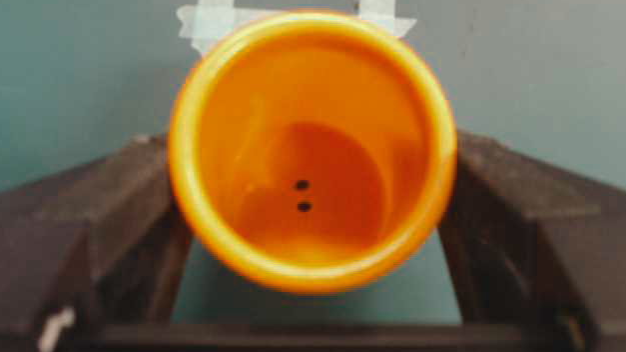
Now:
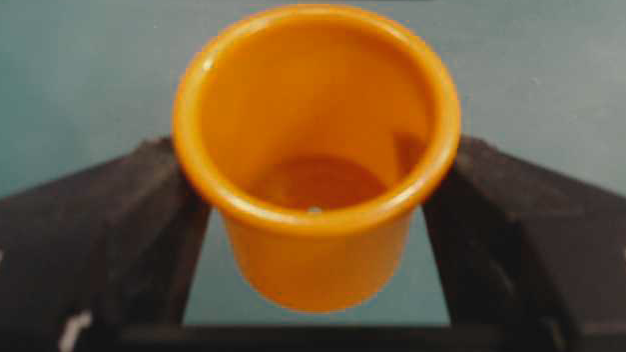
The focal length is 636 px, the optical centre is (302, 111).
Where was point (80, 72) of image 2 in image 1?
out of view
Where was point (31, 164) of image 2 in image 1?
out of view
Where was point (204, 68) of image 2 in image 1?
moved
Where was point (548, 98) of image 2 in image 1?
out of view
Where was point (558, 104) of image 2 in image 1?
out of view
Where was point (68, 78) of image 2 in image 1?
out of view
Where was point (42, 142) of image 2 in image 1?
out of view
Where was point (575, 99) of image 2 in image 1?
out of view
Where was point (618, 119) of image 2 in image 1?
out of view
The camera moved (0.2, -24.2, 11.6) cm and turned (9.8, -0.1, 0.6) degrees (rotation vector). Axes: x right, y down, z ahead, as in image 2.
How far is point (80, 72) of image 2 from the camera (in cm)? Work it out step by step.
In image 1: out of view, so can't triangulate
Estimated depth ≈ 25.8 cm
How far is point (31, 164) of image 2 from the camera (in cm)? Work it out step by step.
In image 1: out of view, so can't triangulate
Estimated depth ≈ 23.5 cm
